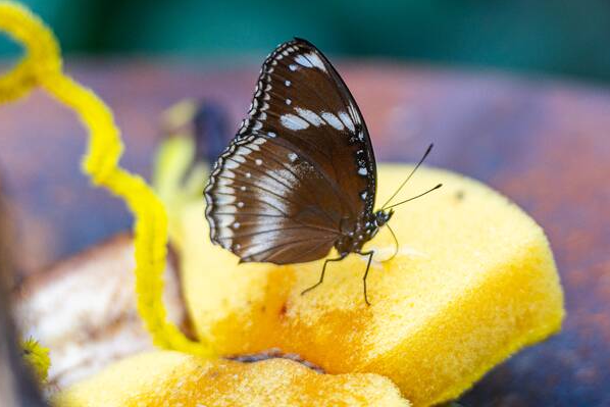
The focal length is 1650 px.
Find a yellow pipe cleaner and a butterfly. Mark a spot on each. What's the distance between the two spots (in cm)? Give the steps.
Yellow pipe cleaner: pixel (95, 125), depth ≈ 30.1 cm
Butterfly: pixel (298, 169), depth ≈ 30.0 cm
Gap in the image plane ≈ 3.8 cm
Depth gap = 30.1 - 30.0 = 0.1 cm
Straight-line distance = √(gap in the image plane² + depth gap²) = √(3.8² + 0.1²) = 3.8 cm
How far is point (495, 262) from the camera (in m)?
0.284
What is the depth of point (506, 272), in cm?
28.5
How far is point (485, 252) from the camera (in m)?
0.287
